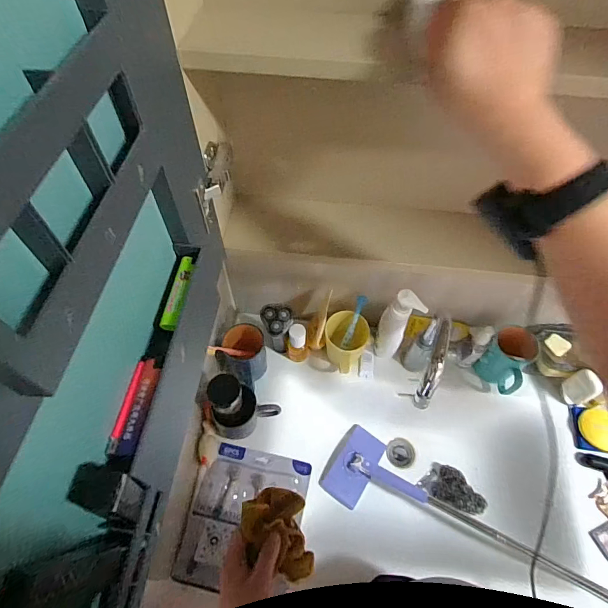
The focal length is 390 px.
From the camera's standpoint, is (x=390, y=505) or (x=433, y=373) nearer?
(x=433, y=373)

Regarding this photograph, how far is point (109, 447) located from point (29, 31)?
0.263 meters

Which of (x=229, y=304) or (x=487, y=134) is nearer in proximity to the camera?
(x=487, y=134)

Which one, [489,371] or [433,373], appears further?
[489,371]

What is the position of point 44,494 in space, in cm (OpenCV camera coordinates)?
(-14.7, 10.8, 22.3)

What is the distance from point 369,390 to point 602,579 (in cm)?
49.2

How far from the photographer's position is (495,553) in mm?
667

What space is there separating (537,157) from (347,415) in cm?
71.6

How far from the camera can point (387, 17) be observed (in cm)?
36.4

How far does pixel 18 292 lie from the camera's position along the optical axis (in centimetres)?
17.3

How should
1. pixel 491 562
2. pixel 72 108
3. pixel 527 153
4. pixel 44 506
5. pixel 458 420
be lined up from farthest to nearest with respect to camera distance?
pixel 458 420 > pixel 491 562 > pixel 527 153 > pixel 44 506 > pixel 72 108

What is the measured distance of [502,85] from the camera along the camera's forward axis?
0.266 meters

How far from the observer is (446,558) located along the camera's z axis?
2.283 feet

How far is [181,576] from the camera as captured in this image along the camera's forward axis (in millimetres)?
597

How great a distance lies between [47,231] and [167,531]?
1.924 feet

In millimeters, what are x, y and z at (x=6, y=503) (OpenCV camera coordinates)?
(-147, 98, 194)

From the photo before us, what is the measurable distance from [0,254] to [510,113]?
0.306 meters

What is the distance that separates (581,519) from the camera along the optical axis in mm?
681

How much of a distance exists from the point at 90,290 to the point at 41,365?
5.2cm

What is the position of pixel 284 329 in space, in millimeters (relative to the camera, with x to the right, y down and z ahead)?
(-35, 46, 719)

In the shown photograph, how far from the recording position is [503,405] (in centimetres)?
83.5

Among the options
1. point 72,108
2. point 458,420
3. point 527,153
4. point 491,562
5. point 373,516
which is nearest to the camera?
point 72,108

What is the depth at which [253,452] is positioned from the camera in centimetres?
73.7
